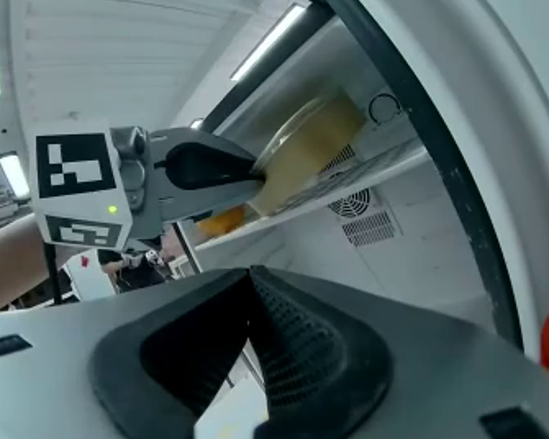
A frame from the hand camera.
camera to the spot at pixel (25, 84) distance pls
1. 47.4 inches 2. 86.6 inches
1. 47.4 inches
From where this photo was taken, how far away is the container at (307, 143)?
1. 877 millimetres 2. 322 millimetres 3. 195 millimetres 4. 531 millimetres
3. 195 millimetres
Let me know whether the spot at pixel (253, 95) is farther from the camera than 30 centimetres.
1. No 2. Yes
1. No
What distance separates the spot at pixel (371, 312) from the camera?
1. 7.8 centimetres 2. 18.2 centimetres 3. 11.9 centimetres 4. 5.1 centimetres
1. 7.8 centimetres
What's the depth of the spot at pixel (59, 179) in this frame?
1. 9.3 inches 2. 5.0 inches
2. 5.0 inches
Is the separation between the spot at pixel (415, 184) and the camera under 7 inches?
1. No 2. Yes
1. No
